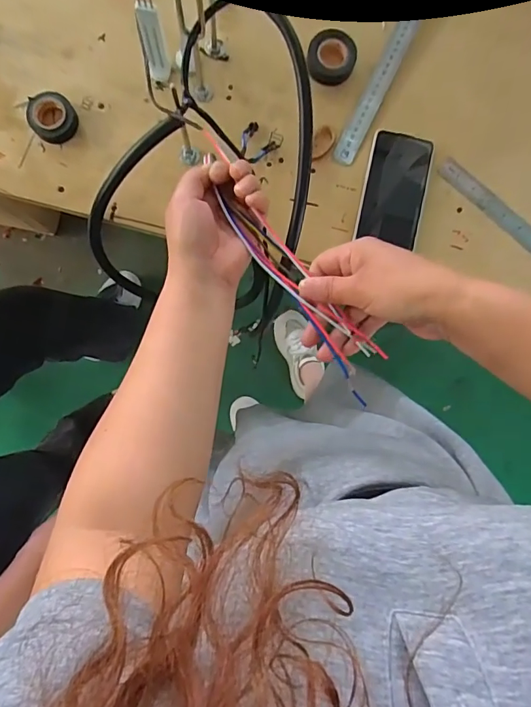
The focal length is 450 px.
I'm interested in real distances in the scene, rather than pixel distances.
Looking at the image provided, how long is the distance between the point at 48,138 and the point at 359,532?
1.812ft

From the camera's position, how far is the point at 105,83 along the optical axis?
0.541m

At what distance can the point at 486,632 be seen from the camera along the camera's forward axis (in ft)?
0.526

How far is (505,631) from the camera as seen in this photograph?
159mm

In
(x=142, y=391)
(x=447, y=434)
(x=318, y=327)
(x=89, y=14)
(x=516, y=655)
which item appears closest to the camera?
(x=516, y=655)

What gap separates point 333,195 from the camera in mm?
555

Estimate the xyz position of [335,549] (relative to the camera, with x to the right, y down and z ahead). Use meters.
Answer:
(0.028, 0.080, 0.184)

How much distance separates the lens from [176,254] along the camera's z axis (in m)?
0.346

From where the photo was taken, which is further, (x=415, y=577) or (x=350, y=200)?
(x=350, y=200)

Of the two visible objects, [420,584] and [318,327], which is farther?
[318,327]

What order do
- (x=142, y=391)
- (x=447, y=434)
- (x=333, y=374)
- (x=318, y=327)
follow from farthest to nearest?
(x=333, y=374) > (x=447, y=434) > (x=318, y=327) > (x=142, y=391)

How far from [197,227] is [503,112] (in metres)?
0.466

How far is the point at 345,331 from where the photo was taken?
0.353 metres

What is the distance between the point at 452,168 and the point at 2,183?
54.1 cm

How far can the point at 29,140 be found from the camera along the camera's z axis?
534 millimetres

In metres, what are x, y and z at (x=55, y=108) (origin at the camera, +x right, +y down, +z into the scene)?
(-0.245, -0.285, 0.523)

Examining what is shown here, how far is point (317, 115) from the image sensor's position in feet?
1.804

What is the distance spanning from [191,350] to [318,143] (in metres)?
0.357

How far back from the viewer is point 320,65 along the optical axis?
53.3 cm

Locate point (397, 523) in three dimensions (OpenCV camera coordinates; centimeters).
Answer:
(5.7, 7.3, 19.4)

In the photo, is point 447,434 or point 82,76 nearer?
point 447,434

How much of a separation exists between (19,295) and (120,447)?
1.892 ft

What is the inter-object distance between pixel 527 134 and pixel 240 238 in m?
0.444
